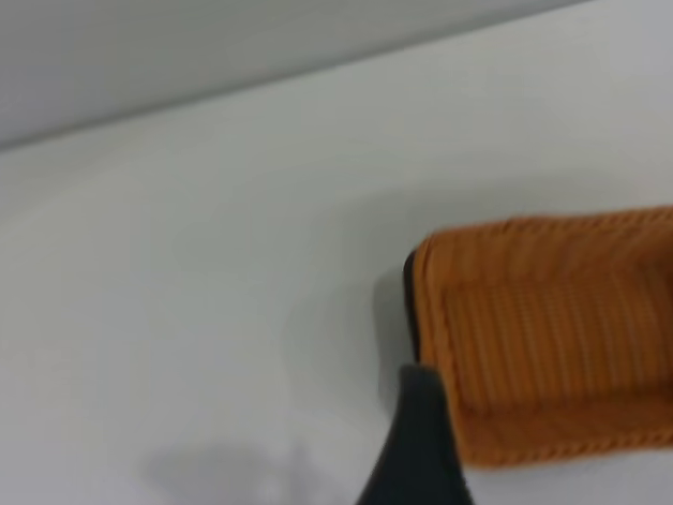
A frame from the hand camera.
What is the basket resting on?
The basket is resting on a plain white surface.
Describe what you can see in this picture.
An orange-brown basket with a ribbed inside sits on a plain white surface, partly cut off by the right edge of the photo. A dark, blurry gripper finger reaches up from the bottom edge near the basket's corner. A grey strip runs across the top left, and soft shadows fall on the white surface.
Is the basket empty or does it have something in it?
The part of the basket that can be seen looks empty.
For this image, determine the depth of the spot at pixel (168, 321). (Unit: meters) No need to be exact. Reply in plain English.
As far as I can tell, the spot at pixel (168, 321) is 0.65 meters from the camera.
